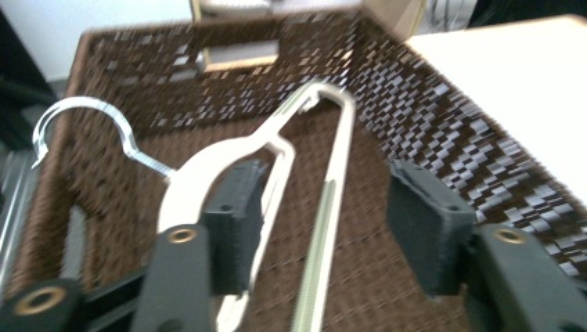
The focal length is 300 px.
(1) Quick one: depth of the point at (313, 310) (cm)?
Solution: approx. 22.0 centimetres
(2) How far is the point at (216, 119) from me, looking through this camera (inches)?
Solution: approx. 13.4 inches
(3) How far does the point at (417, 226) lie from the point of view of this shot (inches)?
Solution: approx. 3.2 inches
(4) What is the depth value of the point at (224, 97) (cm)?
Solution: approx. 32.6 centimetres
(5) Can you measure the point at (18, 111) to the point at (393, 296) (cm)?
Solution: approx. 96.7 centimetres
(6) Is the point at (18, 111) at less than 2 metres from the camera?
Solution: yes
